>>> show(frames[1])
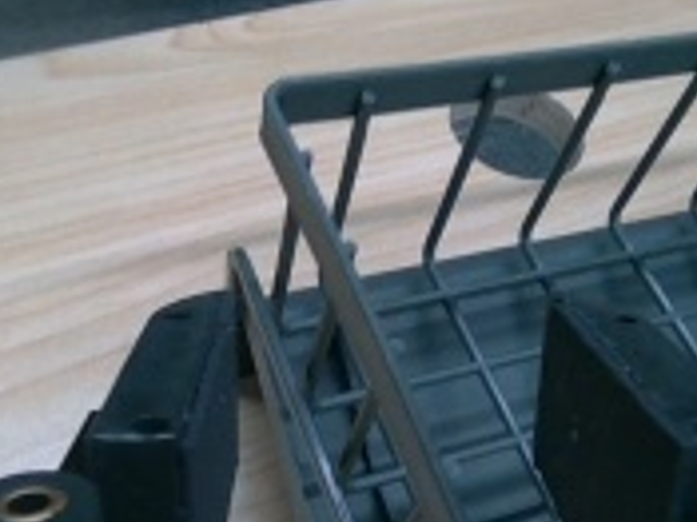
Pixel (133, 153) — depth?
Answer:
~0.278 m
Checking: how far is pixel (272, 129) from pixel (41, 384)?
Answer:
~0.114 m
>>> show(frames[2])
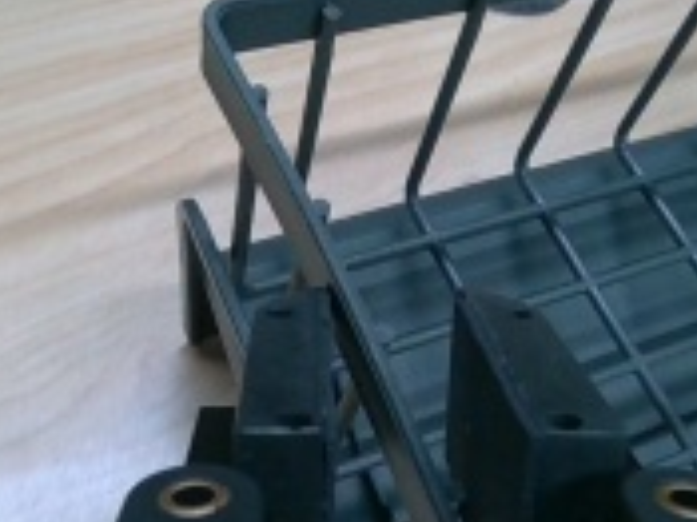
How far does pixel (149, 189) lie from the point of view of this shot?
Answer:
~0.231 m
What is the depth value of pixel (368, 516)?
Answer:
~0.173 m
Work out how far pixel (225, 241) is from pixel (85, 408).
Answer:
~0.057 m
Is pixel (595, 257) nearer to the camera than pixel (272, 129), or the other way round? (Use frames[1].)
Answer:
pixel (272, 129)
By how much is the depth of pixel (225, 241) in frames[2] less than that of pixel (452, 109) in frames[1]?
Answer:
0.092 m
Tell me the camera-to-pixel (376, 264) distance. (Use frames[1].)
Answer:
~0.268 m
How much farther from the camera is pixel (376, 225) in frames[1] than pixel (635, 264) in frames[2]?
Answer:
0.068 m
